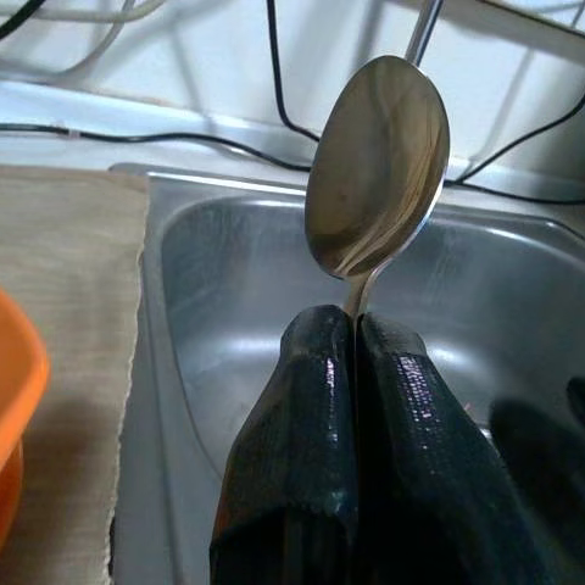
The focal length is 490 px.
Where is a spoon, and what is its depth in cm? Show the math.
Position in the image: (382, 152)
Edge pixels: (326, 270), (424, 75)
Span in the image = sqrt((424 - 326)**2 + (270 - 75)**2) = 218 px
Physical span ~ 5.3 cm
Depth = focal length * physical span / span in the image = 490 * 5.3 / 218 = 11.9 cm
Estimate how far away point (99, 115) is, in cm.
45.1
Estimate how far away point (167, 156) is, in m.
0.46
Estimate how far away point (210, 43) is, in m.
0.46
